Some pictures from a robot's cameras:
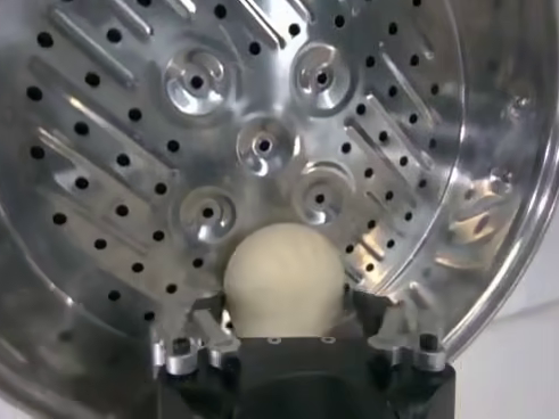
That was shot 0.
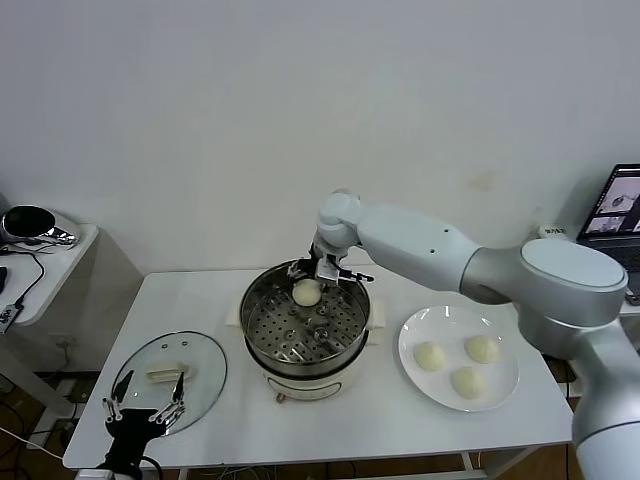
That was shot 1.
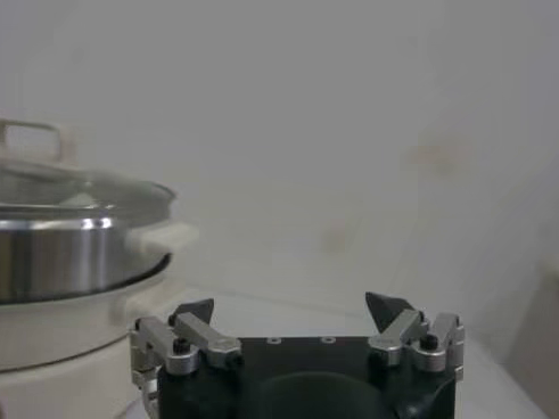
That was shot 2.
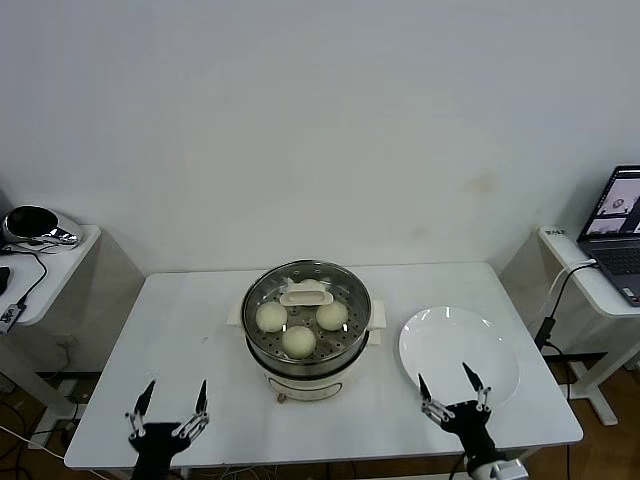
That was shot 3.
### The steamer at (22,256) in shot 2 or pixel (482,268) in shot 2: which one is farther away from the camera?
pixel (482,268) in shot 2

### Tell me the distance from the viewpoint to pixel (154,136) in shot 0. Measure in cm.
20.0 centimetres

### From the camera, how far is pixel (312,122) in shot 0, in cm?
22.5 centimetres

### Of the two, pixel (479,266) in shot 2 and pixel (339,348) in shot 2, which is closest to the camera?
pixel (339,348) in shot 2

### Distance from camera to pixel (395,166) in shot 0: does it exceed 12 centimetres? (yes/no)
yes

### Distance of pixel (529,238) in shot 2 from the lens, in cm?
67.7 centimetres

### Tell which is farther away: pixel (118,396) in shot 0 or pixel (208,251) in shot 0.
pixel (208,251) in shot 0

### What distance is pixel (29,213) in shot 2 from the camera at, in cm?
27.2 centimetres

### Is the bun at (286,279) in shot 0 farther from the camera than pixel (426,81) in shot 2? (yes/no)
no

